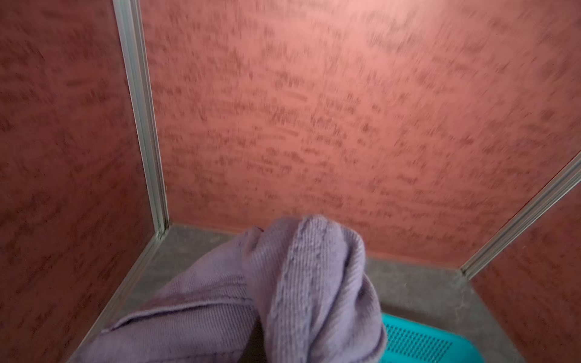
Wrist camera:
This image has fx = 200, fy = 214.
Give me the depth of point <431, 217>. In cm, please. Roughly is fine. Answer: 70
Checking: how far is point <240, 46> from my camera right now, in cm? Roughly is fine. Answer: 44
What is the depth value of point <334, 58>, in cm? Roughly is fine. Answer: 45
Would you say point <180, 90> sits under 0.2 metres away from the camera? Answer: Nope
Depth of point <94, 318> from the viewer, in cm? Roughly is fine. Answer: 48
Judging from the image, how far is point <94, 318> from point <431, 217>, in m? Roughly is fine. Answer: 0.99
